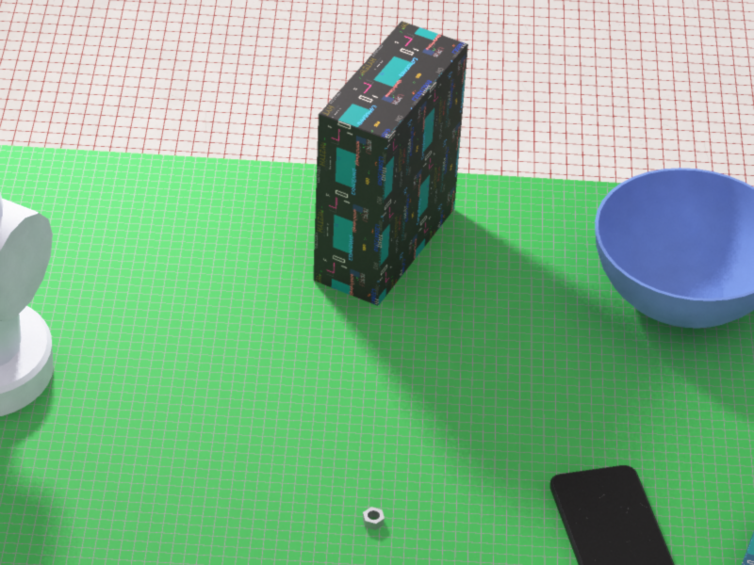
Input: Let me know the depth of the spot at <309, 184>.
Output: 2.28 metres
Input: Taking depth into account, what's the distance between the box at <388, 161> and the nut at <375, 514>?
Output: 0.31 metres
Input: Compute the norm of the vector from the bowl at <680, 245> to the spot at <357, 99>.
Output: 0.36 metres
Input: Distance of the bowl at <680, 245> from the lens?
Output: 2.22 metres
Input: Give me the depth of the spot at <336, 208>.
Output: 2.11 metres
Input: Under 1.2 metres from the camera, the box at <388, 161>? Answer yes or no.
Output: no
